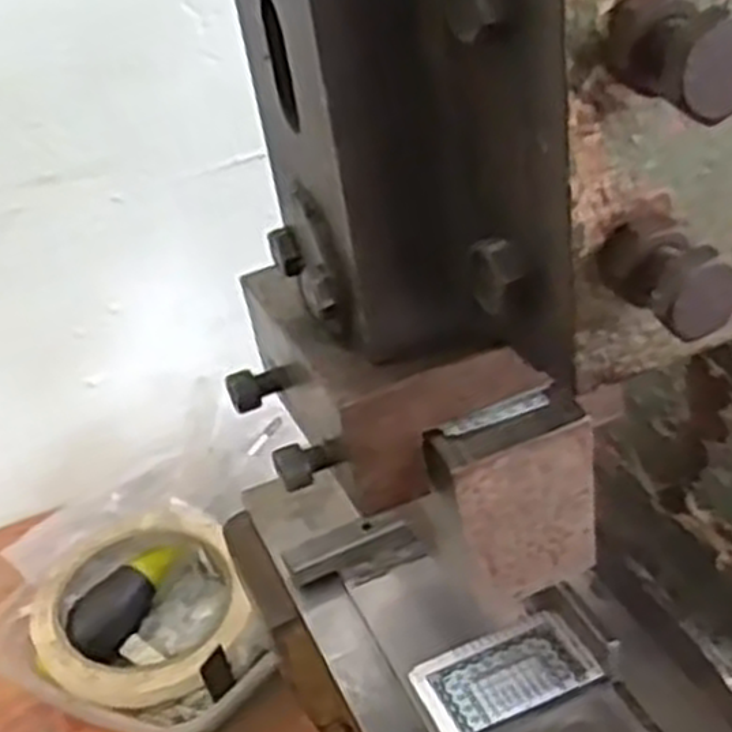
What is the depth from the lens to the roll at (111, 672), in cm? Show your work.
Edge pixels: (39, 668), (242, 579)
True size across the view: about 10.4 cm
Apparent size = sqrt((242 - 39)^2 + (668 - 579)^2) = 222 px
Focal length: about 1040 px
Distance from the camera = focal length * true size / apparent size = 1040 * 10.4 / 222 = 48.7 cm
